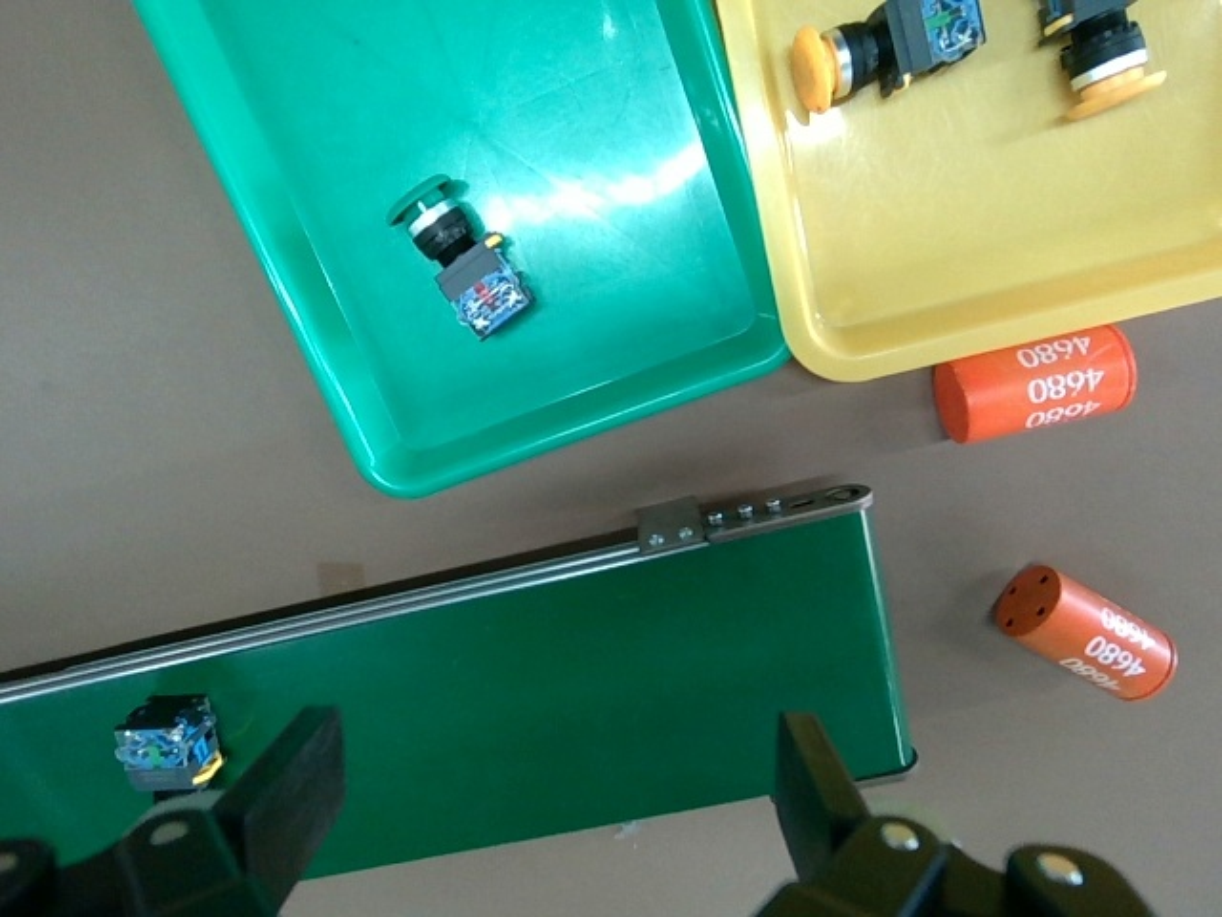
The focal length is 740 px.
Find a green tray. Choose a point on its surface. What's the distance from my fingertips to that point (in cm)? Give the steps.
Where the fingertips would meet: pixel (567, 730), depth ≈ 16.4 cm
Green tray: pixel (583, 119), depth ≈ 37.1 cm
Ahead = object depth − fingertip depth = 37.1 − 16.4 = 20.7 cm
Right of the fingertips ≈ -0.6 cm
Down from the fingertips ≈ -23.3 cm
Total distance = √(ahead² + right² + down²) = √(20.7² + (-0.6)² + (-23.3)²) = 31.2 cm
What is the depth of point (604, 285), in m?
0.394
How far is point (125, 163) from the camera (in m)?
0.389
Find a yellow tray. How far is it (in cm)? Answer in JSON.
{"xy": [948, 220], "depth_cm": 37.6}
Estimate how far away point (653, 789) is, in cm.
39.8
